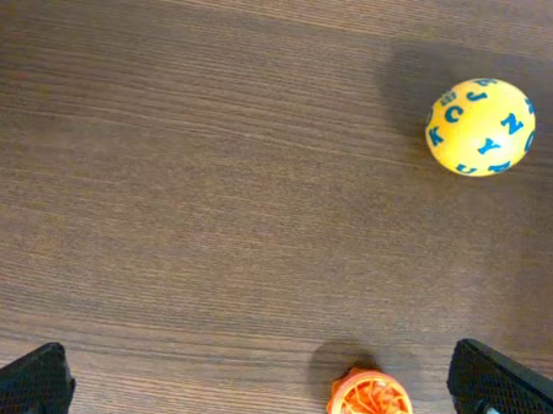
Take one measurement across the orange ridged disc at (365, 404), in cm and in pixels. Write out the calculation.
True size ~ 5.2 cm
Edges: (327, 404), (411, 404)
Size in pixels = 411 - 327 = 84 px
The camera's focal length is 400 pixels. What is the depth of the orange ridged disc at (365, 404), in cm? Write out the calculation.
Depth = focal length * true size / size in pixels = 400 * 5.2 / 84 = 24.8 cm
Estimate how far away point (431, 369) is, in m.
0.282
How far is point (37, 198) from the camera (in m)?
0.285
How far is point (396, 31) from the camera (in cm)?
32.1
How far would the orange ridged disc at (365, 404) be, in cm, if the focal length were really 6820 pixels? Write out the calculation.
Depth = focal length * true size / size in pixels = 6820 * 5.2 / 84 = 422.2 cm
